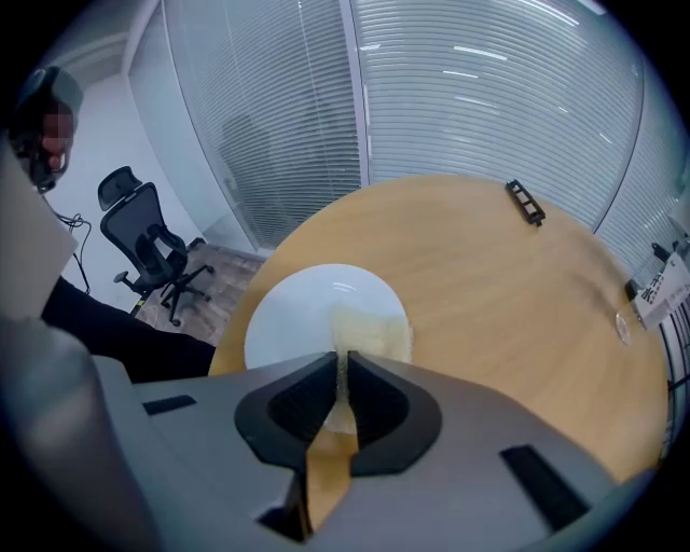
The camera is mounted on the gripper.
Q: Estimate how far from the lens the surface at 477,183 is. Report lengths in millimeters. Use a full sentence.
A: From where the picture was taken, the surface at 477,183 is about 364 millimeters away.
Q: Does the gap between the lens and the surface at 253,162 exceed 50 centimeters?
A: Yep.
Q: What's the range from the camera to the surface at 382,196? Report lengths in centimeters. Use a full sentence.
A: Relative to the camera, the surface at 382,196 sits at a depth of 32.7 centimeters.
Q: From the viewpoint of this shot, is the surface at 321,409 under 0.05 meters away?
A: Nope.
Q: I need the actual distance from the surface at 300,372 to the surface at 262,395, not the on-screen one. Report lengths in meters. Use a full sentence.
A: The vector from the surface at 300,372 to the surface at 262,395 has a length of 0.025 meters.
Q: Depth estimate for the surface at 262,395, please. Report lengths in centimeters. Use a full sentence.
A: The estimated depth of the surface at 262,395 from the camera is 5.2 centimeters.
